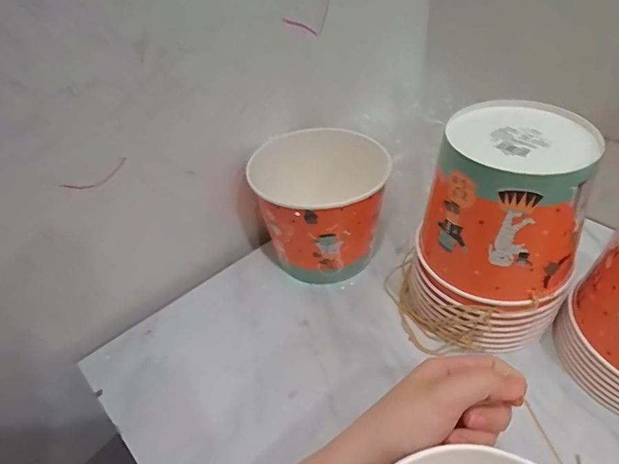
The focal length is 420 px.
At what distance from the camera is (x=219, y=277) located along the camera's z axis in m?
0.56

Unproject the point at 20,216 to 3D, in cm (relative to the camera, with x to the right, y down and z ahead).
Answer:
(-26.2, -1.4, 41.5)

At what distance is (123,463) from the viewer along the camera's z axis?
654mm

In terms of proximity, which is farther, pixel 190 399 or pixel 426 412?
pixel 190 399

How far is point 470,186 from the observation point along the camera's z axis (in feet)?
1.13

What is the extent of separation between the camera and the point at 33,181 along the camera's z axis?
0.40 m

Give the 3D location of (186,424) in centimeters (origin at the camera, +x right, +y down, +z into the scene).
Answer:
(-11.7, 18.6, 42.2)

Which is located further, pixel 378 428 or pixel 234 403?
pixel 234 403

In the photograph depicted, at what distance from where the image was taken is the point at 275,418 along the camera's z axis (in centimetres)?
41.3

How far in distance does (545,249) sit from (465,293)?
8.6 cm

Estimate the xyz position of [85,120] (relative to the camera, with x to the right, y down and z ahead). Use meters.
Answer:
(-0.191, -0.095, 0.384)

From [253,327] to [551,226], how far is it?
0.33 meters

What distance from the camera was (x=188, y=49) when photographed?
0.39 m

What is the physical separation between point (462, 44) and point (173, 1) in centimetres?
46.3

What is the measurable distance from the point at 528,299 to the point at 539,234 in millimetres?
74

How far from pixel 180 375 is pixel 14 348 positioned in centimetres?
16.5

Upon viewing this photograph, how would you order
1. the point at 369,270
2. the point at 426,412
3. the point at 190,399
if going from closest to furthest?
the point at 426,412
the point at 190,399
the point at 369,270

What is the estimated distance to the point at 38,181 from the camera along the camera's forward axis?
39.8 centimetres

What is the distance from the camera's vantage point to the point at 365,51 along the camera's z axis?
56.9 cm

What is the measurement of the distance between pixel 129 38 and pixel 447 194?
0.29 m

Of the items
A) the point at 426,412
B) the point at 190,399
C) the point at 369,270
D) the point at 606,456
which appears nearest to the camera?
the point at 426,412

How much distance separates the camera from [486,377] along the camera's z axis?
256 mm

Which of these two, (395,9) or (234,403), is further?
(395,9)
